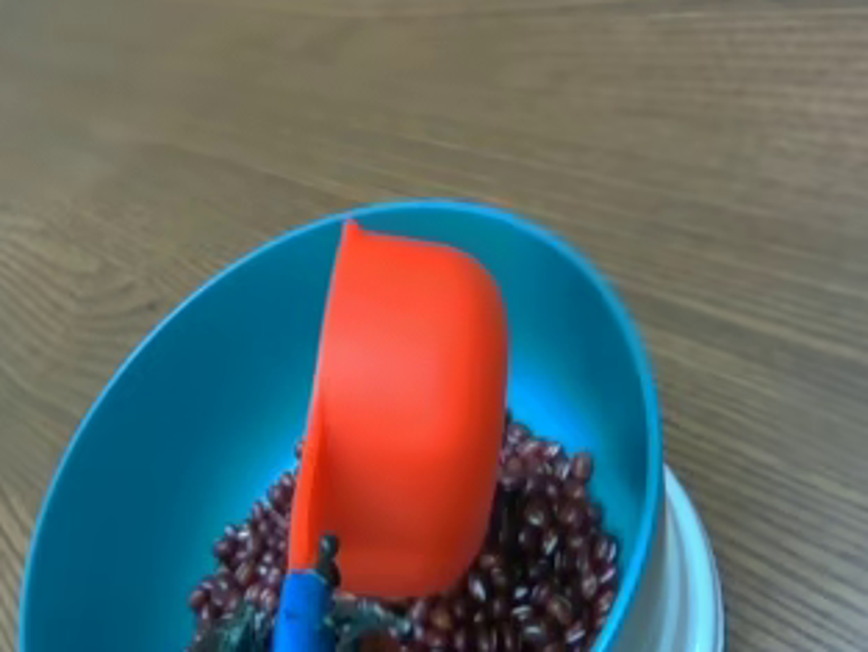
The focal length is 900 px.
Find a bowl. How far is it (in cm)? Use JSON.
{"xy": [178, 453], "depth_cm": 28.2}
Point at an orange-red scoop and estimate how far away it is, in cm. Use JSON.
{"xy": [411, 353], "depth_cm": 14.2}
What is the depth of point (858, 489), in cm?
24.9
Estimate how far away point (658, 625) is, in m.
0.203
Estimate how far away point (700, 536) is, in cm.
24.0
